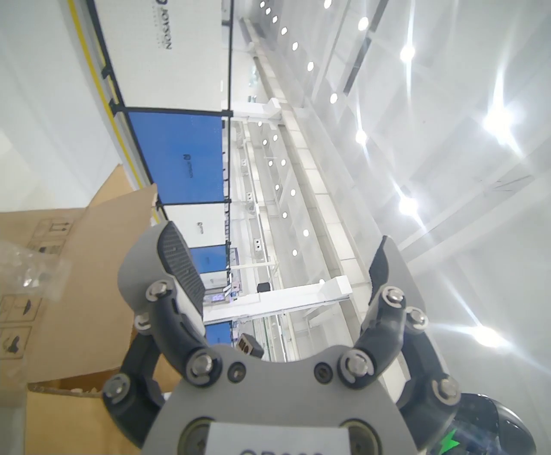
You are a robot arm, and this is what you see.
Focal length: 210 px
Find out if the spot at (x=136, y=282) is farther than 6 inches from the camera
No
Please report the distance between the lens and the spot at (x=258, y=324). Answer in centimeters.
~739.7 centimeters
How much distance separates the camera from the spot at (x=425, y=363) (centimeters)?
~6.7 centimeters
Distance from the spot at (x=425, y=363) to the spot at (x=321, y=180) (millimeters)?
~7121 millimeters
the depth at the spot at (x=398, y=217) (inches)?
~190.6 inches
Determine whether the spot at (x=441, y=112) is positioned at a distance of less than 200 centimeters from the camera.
No
